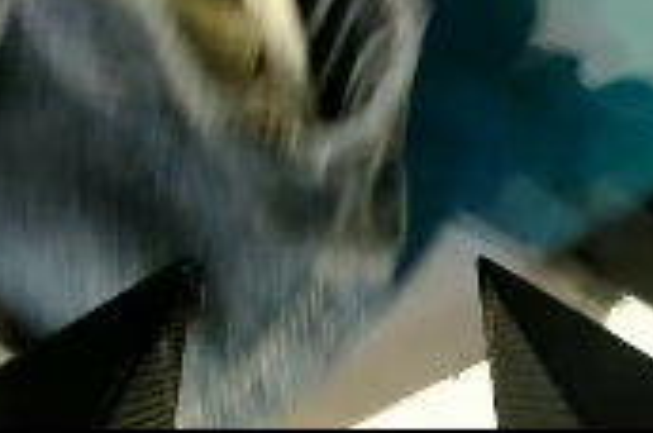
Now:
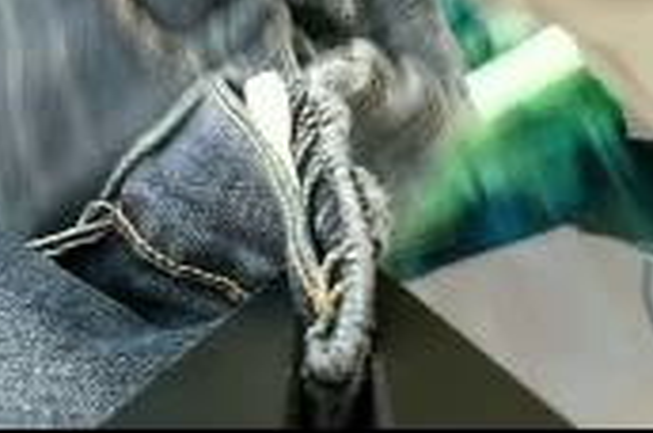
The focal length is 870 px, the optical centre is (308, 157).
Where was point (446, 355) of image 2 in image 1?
on the gripper
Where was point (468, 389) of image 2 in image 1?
on the gripper
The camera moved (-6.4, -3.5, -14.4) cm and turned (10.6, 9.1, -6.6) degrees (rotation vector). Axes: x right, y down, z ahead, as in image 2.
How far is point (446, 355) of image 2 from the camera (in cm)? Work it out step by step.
In image 1: it moves with the camera, so can't triangulate
Depth by eye ≈ 12.2 cm
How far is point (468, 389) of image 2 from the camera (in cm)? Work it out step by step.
In image 1: it moves with the camera, so can't triangulate
Depth by eye ≈ 11.4 cm
